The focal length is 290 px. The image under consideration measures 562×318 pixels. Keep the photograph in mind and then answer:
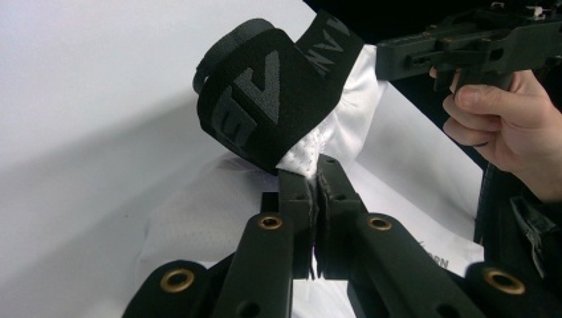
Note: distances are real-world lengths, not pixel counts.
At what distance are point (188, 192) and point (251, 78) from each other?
119mm

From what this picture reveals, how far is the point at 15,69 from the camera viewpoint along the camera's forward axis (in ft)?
0.579

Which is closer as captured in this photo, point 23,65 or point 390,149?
point 23,65

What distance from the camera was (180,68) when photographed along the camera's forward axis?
9.61 inches

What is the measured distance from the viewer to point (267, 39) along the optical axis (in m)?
0.093

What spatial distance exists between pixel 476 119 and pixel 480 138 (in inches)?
1.00

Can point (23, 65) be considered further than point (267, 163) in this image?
Yes

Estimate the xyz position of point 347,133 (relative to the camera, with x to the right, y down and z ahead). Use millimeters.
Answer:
(40, -16, 172)

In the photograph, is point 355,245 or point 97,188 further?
point 97,188

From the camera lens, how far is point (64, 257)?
0.462 ft

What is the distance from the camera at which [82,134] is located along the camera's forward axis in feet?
0.576

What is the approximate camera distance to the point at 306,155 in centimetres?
10.5

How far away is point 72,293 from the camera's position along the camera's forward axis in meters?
0.135

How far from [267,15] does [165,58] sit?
170 mm

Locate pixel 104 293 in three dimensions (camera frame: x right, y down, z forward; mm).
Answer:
(-87, 66, 140)

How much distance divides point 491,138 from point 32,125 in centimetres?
35.0

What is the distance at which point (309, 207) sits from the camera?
0.278 ft

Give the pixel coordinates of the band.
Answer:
(265, 93)
